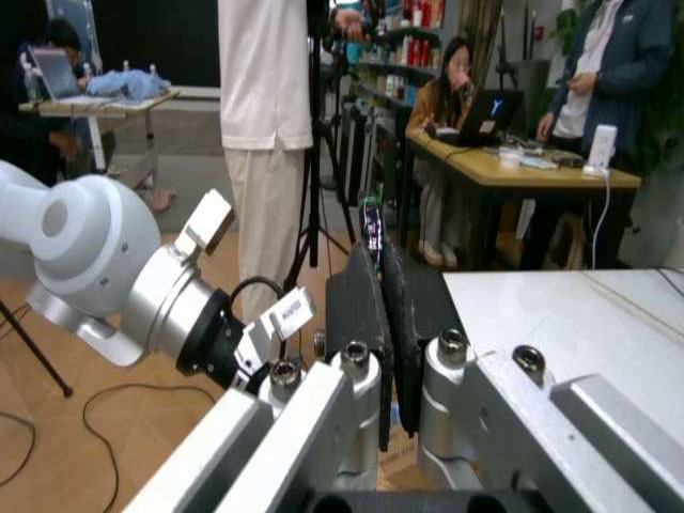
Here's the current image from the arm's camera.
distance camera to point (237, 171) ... 108 centimeters
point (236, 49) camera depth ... 100 centimeters
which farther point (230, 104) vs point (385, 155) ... point (385, 155)
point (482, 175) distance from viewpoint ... 145 centimeters
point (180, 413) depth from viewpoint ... 146 centimeters
